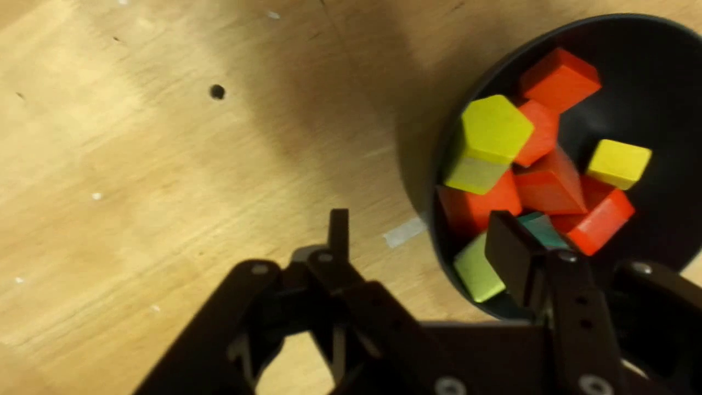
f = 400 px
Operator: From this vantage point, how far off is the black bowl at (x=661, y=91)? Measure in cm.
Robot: ~23.0 cm
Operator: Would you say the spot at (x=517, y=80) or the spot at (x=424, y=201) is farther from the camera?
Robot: The spot at (x=424, y=201)
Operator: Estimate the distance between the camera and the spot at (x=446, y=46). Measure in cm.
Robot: ~24.5 cm
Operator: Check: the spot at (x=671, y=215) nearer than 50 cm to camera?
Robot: Yep
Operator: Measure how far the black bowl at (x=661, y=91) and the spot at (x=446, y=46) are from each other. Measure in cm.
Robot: ~12.4 cm
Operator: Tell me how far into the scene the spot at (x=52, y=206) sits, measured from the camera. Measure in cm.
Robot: ~25.6 cm
